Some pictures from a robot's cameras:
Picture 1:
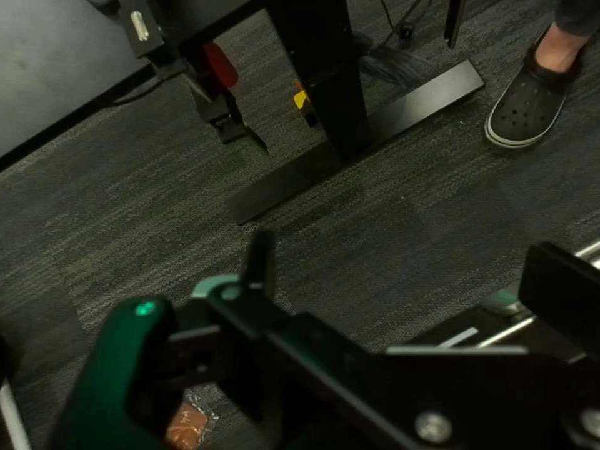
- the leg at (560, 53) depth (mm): 855
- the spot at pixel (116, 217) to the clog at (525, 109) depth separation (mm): 235
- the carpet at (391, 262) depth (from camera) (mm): 987
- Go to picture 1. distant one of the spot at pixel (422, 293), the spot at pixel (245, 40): spot at pixel (245, 40)
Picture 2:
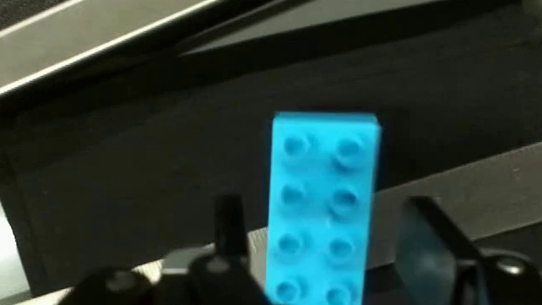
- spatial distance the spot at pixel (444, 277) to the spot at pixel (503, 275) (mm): 19
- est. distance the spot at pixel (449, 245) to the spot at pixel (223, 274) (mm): 55
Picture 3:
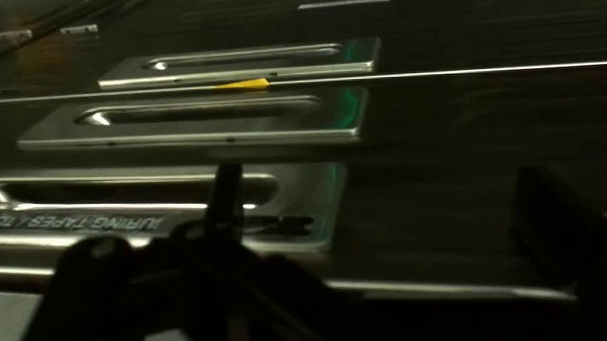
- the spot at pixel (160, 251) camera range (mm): 114
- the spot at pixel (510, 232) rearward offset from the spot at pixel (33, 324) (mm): 99
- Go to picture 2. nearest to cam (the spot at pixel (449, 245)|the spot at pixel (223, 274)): spot at pixel (223, 274)
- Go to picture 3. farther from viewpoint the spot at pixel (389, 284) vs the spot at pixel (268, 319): spot at pixel (389, 284)
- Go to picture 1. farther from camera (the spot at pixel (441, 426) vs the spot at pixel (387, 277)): spot at pixel (387, 277)
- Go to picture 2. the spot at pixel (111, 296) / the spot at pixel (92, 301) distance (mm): 4
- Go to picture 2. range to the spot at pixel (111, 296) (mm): 108
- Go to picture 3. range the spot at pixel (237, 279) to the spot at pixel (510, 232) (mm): 127
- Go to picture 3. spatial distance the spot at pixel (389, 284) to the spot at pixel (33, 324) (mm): 114
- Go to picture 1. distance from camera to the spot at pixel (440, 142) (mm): 1007
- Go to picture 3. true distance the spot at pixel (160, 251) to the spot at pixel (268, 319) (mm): 39
